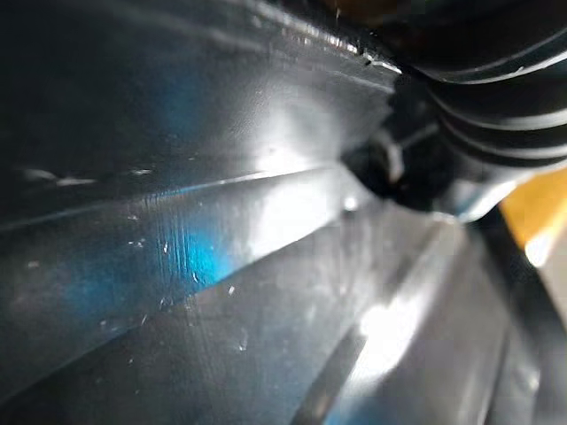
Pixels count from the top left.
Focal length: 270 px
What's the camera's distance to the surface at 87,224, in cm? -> 6.0 centimeters
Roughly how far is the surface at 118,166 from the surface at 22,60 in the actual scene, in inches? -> 1.1 inches
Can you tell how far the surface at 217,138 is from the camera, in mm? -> 66 millimeters
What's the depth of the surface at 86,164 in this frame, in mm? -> 56 millimeters
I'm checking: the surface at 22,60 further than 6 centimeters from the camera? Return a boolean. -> false
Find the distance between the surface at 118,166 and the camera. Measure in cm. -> 6.0 centimeters
